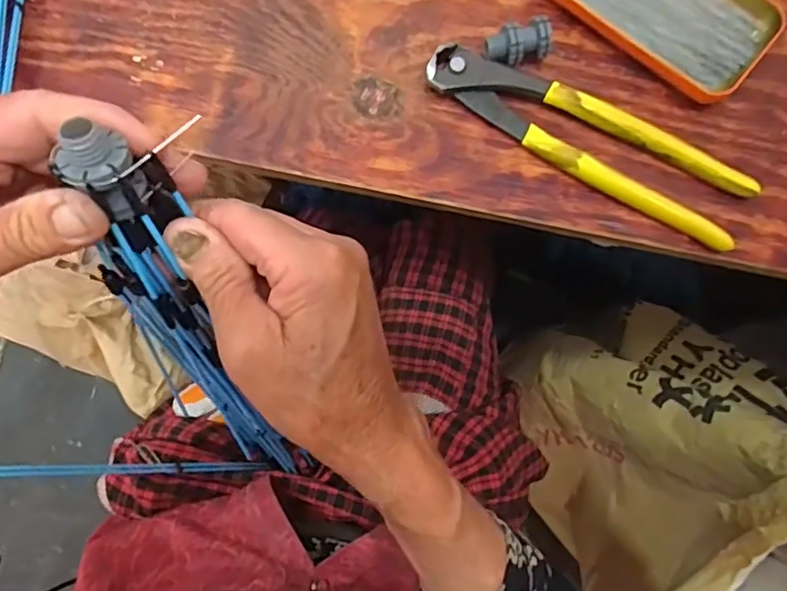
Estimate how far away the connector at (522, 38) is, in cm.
35.8
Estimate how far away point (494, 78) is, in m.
0.336
